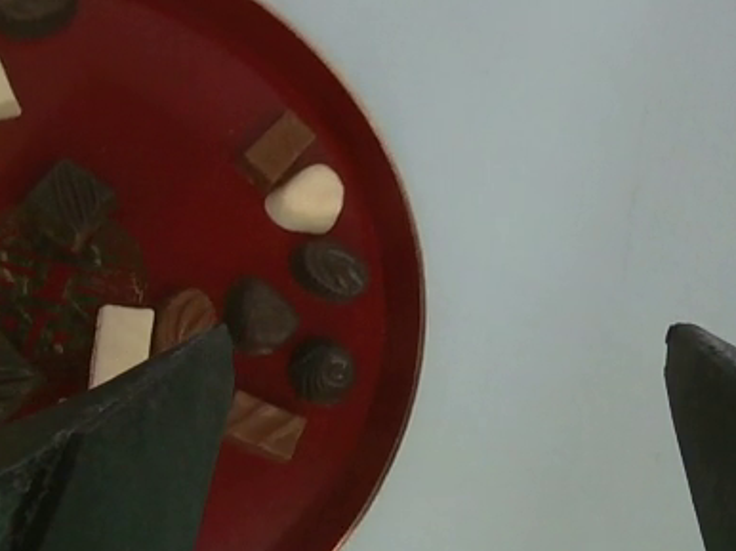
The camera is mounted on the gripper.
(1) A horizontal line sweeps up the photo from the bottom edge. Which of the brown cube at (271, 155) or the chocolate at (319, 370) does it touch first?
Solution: The chocolate
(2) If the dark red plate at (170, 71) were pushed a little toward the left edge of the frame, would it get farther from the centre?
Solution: Yes
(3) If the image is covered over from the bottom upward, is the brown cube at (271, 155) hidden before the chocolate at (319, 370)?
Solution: No
